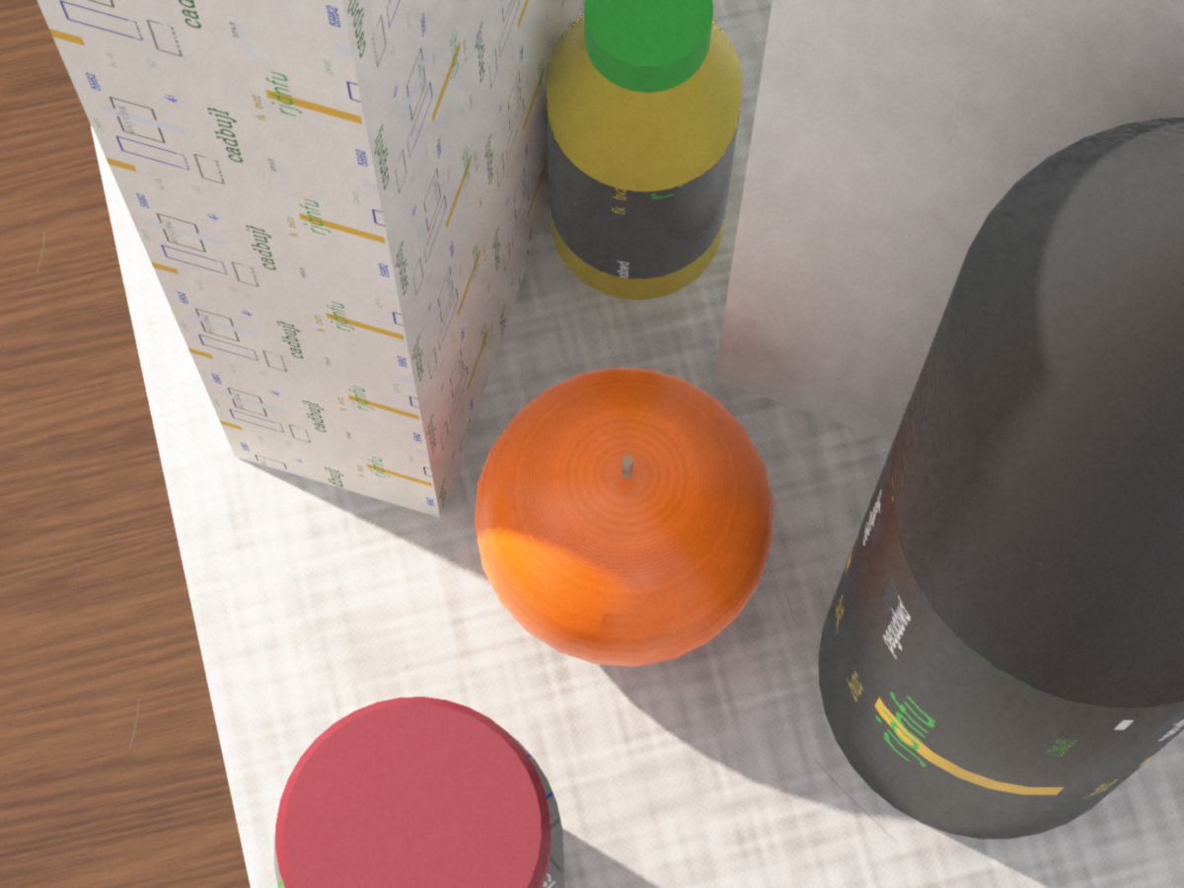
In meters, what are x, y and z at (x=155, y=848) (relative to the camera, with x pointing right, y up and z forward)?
(-0.257, -0.238, 1.394)

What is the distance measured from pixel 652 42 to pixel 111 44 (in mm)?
167

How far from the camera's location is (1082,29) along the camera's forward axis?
16.59 inches

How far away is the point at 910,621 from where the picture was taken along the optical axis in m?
0.486

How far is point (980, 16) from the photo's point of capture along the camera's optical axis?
43.0 centimetres

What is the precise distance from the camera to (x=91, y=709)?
1420 millimetres

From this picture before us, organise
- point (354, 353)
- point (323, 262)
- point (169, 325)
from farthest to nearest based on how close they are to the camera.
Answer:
point (169, 325) > point (354, 353) > point (323, 262)

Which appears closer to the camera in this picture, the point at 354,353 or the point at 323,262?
the point at 323,262

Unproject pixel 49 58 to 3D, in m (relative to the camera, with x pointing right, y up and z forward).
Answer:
(-0.357, 0.254, 1.561)

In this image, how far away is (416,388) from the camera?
21.22 inches

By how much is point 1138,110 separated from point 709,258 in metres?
0.223

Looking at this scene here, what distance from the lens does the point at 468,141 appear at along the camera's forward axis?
513 millimetres

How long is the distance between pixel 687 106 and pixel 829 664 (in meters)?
0.144

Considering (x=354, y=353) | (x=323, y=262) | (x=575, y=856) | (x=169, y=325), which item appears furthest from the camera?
(x=169, y=325)

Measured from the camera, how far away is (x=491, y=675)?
619 mm

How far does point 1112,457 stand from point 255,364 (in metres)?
0.245

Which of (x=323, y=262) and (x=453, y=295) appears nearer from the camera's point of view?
(x=323, y=262)

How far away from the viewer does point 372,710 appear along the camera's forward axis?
50.9 centimetres

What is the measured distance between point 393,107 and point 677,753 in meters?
0.238

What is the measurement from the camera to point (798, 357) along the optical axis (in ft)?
2.001

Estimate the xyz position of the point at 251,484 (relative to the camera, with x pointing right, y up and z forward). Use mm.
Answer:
(-91, -11, 636)

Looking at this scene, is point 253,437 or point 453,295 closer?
point 453,295

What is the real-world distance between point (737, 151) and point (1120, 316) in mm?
314
